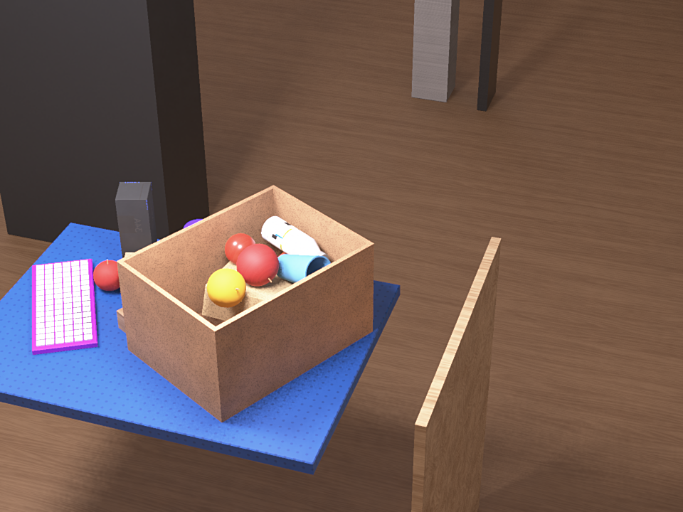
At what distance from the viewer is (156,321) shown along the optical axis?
2433 millimetres

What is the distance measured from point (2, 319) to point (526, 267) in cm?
176.6

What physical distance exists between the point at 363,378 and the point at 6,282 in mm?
1155

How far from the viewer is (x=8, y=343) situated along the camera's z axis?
2596mm

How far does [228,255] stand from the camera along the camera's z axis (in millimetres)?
2574

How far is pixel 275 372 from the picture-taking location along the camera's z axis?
245.3 centimetres

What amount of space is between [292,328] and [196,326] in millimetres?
203

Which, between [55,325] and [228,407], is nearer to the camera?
[228,407]

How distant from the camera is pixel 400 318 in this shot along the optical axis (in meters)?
3.678

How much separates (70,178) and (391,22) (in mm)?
1962

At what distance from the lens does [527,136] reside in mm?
4534

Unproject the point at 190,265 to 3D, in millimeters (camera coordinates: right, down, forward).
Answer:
(-307, 20, 2589)

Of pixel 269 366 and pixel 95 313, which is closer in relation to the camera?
pixel 269 366

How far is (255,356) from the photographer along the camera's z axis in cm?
238.7

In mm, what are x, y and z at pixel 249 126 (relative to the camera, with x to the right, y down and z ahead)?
(-333, -466, 4599)

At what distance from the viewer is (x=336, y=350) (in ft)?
8.412

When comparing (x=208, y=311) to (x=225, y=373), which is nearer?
(x=225, y=373)
